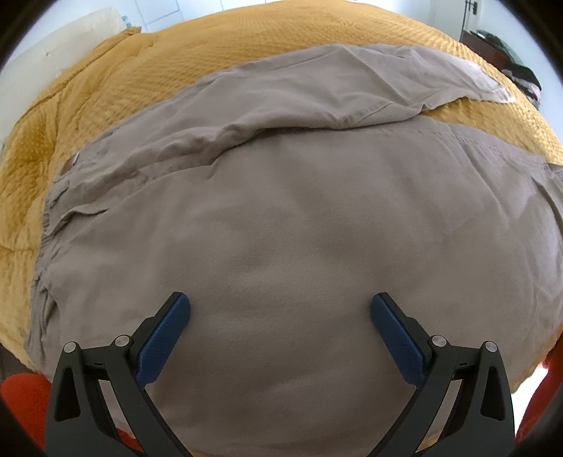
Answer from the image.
Input: Which of point (365, 161) and the mustard bedspread located at (148, 77) is at the front, depth-wise?
Output: point (365, 161)
Input: Need the closer of point (399, 312) and point (137, 228) to the camera.
Output: point (399, 312)
Input: Length of the straight line joining the beige pants located at (282, 218) and the mustard bedspread located at (148, 77), in cm? Just the number.
Output: 47.2
